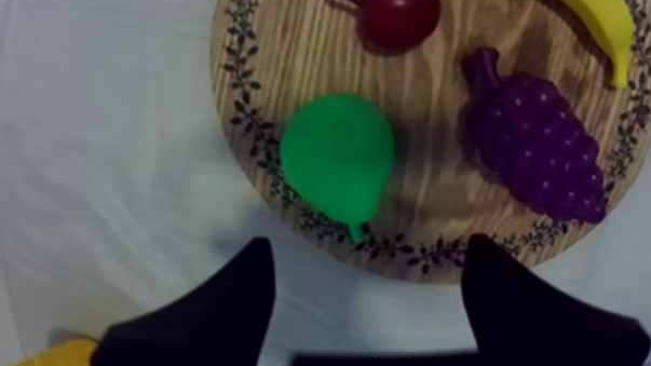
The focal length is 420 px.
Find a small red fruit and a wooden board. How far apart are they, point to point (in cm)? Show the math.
Small red fruit: pixel (398, 3), depth ≈ 21.8 cm
Wooden board: pixel (290, 56), depth ≈ 26.9 cm
Offset in the image plane ≈ 7.0 cm
Depth offset = 26.9 - 21.8 = 5.1 cm
Distance = √(offset in the image plane² + depth offset²) = √(7.0² + 5.1²) = 8.7 cm
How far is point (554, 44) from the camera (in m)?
0.258
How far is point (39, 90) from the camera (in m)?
0.292
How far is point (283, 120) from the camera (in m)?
0.278
